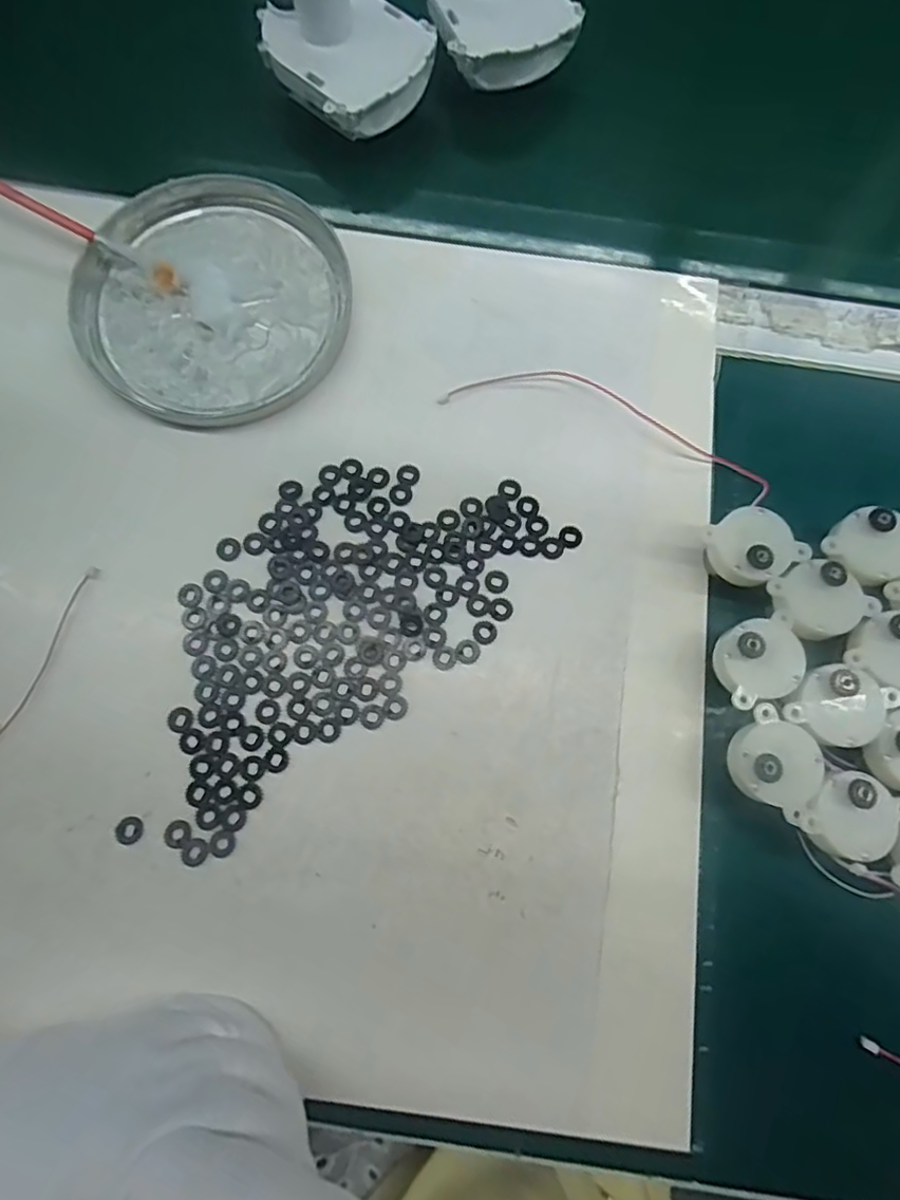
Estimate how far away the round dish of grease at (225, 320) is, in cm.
30.4
